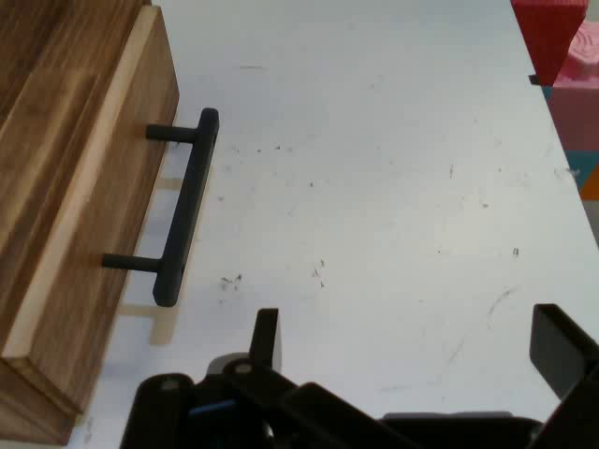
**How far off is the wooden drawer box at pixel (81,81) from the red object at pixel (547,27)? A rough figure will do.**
about 740 mm

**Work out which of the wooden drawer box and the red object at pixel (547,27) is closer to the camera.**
the wooden drawer box

